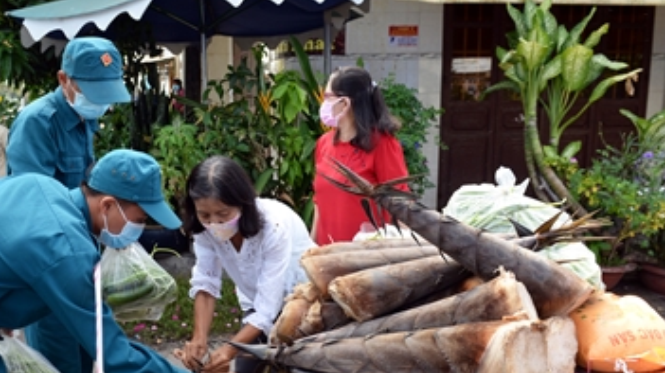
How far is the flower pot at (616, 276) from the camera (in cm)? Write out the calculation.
Endpoints: (601, 271), (635, 267)
Actual span ≈ 26.1 cm
Apparent span = √((635 - 601)² + (271 - 267)²) = 34 px
Focal length ≈ 750 px
Distance = focal length · actual span / apparent span = 750 · 26.1 / 34 = 575.7 cm
